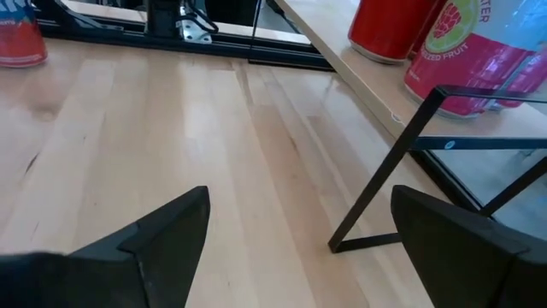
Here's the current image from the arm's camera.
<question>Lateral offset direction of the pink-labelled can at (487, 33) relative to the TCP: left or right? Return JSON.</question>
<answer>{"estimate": "right"}</answer>
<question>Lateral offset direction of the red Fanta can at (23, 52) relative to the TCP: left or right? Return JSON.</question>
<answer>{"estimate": "left"}</answer>
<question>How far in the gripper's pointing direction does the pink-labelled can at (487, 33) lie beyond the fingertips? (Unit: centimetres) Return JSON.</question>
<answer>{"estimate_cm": 9.0}</answer>
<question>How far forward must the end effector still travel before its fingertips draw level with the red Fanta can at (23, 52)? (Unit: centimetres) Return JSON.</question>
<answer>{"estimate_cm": 27.8}</answer>
